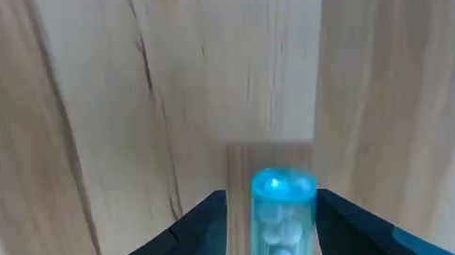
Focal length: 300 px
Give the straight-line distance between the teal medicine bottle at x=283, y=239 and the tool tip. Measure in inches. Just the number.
0.6

